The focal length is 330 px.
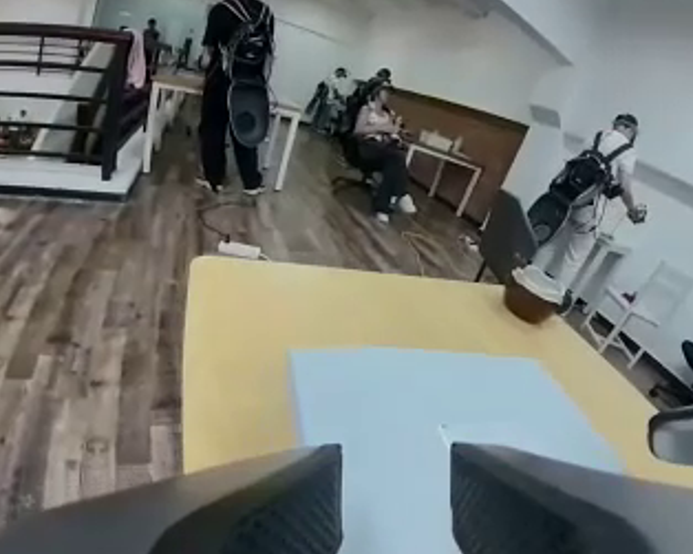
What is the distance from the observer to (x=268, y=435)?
0.749 feet

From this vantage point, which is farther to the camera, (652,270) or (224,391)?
(652,270)

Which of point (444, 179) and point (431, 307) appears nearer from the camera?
point (431, 307)

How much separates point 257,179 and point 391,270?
1.361 meters

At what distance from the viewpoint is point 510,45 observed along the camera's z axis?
3.561 meters

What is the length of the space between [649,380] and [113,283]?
11.905 feet

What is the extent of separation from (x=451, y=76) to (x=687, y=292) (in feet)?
14.669

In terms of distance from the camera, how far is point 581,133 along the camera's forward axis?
2.697 m

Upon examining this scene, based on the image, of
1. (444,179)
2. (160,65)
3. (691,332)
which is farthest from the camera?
(444,179)

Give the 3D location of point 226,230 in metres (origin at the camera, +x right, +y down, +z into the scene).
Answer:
(-0.764, -0.292, 2.098)

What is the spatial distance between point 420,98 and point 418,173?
1343 millimetres

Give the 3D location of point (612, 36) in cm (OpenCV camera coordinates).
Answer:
(255.3, -250.9, 226.2)

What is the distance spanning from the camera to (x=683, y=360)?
6.294ft

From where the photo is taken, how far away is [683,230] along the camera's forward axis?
195.3 centimetres

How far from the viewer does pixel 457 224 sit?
3994mm

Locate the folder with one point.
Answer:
(416, 411)

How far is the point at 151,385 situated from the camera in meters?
1.038

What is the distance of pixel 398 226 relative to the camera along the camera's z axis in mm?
3180
